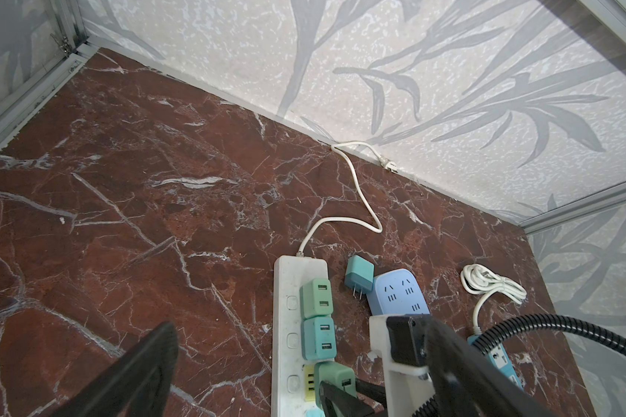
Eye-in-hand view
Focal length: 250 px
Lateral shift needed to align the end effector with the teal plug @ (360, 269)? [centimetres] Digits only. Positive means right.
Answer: 10.2
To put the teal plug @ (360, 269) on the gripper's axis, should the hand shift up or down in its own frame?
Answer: down
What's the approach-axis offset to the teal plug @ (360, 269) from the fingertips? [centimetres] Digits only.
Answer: 25.5
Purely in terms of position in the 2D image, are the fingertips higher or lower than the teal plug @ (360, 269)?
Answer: lower
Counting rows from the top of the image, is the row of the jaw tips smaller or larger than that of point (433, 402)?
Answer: smaller
